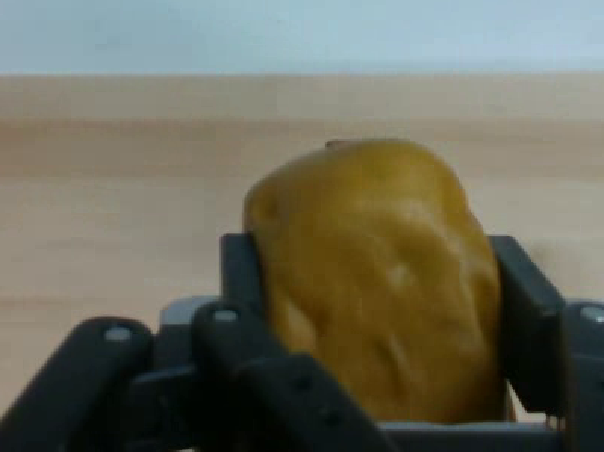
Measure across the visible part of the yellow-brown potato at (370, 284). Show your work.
True size ≈ 4.0 cm
Edges: (267, 292), (498, 275)
Size in pixels = √((498 - 267)² + (292 - 275)²) = 232 px
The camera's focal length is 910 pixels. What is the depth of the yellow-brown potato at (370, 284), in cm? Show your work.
Depth = focal length · true size / size in pixels = 910 · 4.0 / 232 = 15.7 cm
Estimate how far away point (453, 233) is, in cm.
15.8
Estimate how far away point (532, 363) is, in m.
0.15
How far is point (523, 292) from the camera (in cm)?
15.3
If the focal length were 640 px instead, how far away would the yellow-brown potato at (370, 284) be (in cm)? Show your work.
Depth = focal length · true size / size in pixels = 640 · 4.0 / 232 = 11.0 cm
